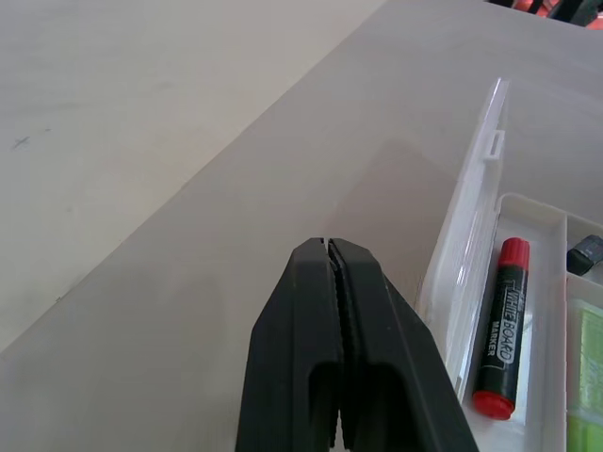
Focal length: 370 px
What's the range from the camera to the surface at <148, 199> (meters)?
Estimated at 0.257 m.
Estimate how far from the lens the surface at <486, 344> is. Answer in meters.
Roughly 0.188 m.
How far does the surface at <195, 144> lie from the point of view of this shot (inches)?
That's 11.7 in.
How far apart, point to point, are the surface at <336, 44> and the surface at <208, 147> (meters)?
Looks like 0.229 m.
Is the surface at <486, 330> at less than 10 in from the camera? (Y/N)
Y
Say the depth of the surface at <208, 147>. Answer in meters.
Around 0.295 m.
